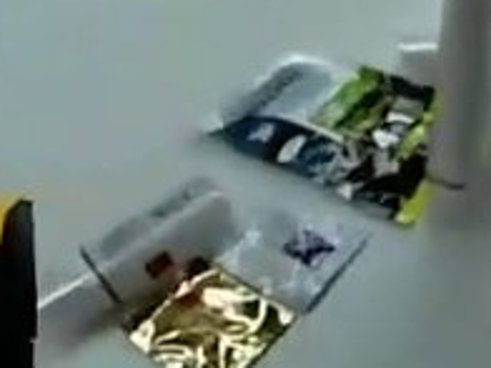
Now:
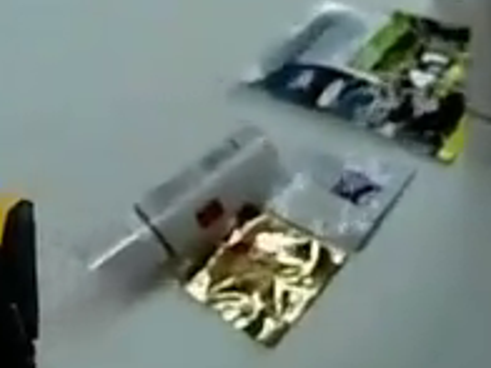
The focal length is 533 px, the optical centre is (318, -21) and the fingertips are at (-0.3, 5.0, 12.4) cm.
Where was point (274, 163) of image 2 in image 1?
[226, 218]
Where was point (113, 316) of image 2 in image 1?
[54, 360]
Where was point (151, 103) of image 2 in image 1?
[109, 145]
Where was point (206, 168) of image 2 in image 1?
[155, 219]
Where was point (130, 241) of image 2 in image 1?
[74, 286]
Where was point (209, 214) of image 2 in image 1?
[157, 264]
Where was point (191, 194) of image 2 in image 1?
[140, 243]
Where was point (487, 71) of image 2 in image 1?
[449, 136]
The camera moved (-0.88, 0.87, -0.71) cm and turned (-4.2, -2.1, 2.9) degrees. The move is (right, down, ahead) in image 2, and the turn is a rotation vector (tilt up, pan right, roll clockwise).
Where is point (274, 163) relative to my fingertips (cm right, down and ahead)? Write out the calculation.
In image 1: (226, 218)
Lens distortion: too large to triangulate
Depth by eye ≈ 28.0 cm
Right of the camera ≈ -2.5 cm
Down from the camera ≈ 10.1 cm
From the fingertips = (right, down, depth) - fingertips = (-2.5, 10.1, 28.0) - (-0.3, 5.0, 12.4) = (-2.2, 5.1, 15.6) cm
Is that point where the fingertips would close? no
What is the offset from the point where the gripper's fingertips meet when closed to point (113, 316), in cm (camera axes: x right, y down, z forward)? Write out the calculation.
In image 1: (54, 360)
Lens distortion: too large to triangulate
Depth by eye ≈ 21.0 cm
Right of the camera ≈ -10.1 cm
Down from the camera ≈ 16.6 cm
From the fingertips = (right, down, depth) - fingertips = (-10.1, 16.6, 21.0) - (-0.3, 5.0, 12.4) = (-9.8, 11.6, 8.6) cm
Is that point where the fingertips would close? no
